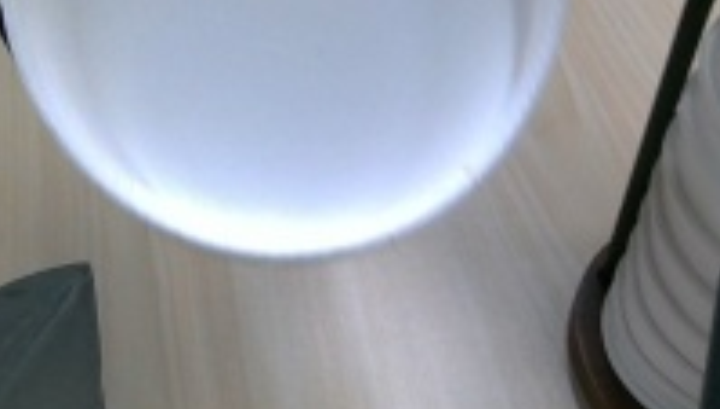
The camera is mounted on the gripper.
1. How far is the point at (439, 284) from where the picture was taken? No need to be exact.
Approx. 11 inches.
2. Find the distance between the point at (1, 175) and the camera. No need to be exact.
Approx. 13 inches.
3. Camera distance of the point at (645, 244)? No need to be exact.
Approx. 9 inches.
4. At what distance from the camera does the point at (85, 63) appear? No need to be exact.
Approx. 4 inches.
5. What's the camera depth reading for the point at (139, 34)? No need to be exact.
Approx. 4 inches.
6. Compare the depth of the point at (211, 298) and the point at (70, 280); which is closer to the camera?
The point at (70, 280).
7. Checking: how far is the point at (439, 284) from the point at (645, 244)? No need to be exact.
Approx. 3 inches.
